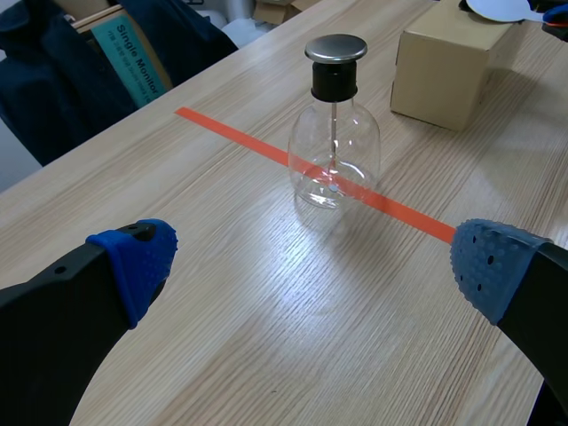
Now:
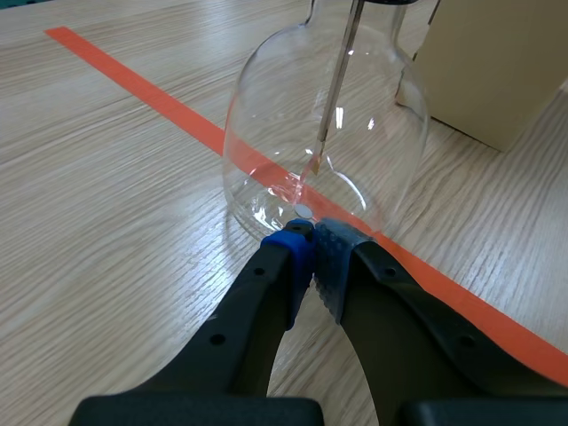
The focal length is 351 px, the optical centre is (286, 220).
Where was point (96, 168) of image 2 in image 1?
[227, 183]
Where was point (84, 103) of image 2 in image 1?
[210, 151]
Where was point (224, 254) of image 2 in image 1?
[296, 213]
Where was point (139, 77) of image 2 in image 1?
[233, 129]
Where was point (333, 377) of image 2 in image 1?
[351, 256]
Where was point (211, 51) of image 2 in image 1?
[269, 102]
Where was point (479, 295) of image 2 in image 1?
[429, 215]
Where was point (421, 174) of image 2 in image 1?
[401, 156]
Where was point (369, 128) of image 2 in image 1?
[349, 145]
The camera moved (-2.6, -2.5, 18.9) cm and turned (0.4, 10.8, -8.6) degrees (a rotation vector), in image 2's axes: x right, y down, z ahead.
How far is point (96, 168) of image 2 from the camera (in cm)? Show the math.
In image 1: (227, 183)
Lens distortion: small
With the camera's turn undone = (227, 183) rotated by (-0.4, -10.8, 8.6) degrees = (163, 170)
Parallax in x = 163 - 96 = 67 px
Pixels from centre = 163 - 286 = -123 px
Depth = (focal length · move right - pixels from centre · move ahead) / parallax = (351 · (-2.6) - (-123) · 18.9) / 67 = (-912.6 - (-2324.7)) / 67 = 1412.1 / 67 = 21.1 cm
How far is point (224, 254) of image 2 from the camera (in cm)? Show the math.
In image 1: (296, 213)
Lens distortion: small
With the camera's turn undone = (296, 213) rotated by (-0.4, -10.8, 8.6) degrees = (230, 212)
Parallax in y = 212 - 254 = -42 px
Pixels from centre = 212 - 220 = -8 px
Depth = (focal length · move down - pixels from centre · move ahead) / parallax = (351 · (-2.5) - (-8) · 18.9) / (-42) = (-877.5 - (-151.2)) / (-42) = -726.3 / (-42) = 17.3 cm
